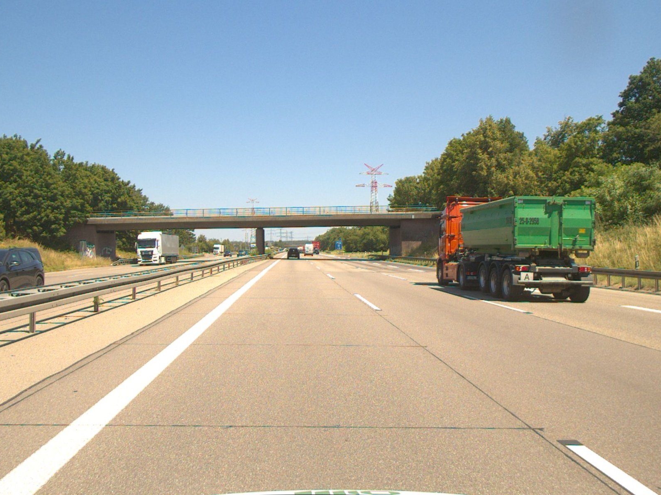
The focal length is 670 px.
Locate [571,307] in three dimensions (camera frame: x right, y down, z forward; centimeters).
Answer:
(653, 157, 1831)

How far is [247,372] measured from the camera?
27.0 ft

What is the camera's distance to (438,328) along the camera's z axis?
518 inches

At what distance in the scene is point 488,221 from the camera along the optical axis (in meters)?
23.5

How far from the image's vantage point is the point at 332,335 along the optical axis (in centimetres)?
1196

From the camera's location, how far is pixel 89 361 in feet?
29.1

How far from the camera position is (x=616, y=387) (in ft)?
25.2

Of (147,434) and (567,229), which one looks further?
(567,229)

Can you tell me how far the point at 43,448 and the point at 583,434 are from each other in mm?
4393

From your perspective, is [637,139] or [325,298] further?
[637,139]

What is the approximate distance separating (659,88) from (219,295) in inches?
2611

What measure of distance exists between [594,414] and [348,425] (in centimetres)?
236

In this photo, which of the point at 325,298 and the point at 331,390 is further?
the point at 325,298

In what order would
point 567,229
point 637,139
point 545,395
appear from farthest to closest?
1. point 637,139
2. point 567,229
3. point 545,395

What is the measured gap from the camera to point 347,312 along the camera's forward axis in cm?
1631

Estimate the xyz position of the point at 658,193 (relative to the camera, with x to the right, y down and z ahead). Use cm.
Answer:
(1840, -288, 3792)

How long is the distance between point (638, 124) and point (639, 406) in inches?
2868

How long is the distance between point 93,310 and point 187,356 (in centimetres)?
787

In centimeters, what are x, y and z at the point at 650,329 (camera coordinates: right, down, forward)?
(639, 156, 1353)

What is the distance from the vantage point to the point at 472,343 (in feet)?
36.8

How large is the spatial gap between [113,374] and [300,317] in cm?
718

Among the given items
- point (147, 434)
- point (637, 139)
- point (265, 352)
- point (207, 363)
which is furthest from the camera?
point (637, 139)

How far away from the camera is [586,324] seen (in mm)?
14300
